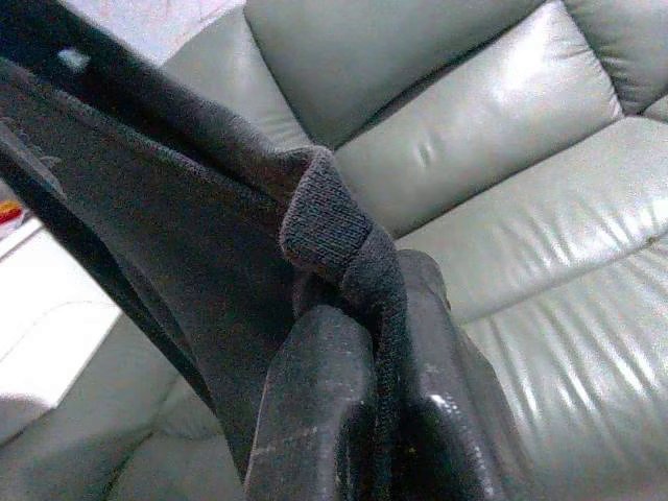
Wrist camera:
- the surface at (596, 432)/the surface at (544, 314) farther from lens: The surface at (544, 314).
- the surface at (595, 416)/the surface at (609, 294) farther from lens: The surface at (609, 294).
- the surface at (92, 52)/the surface at (368, 382) farther from lens: The surface at (92, 52).
- the surface at (505, 168) camera range: 77.9 cm.
- Euclidean distance the surface at (609, 294) to the surface at (505, 168): 37.4 cm.
- true distance the surface at (544, 314) to the surface at (368, 382): 49.9 cm.
- d(the surface at (595, 416), the surface at (596, 432)): 1.4 cm.
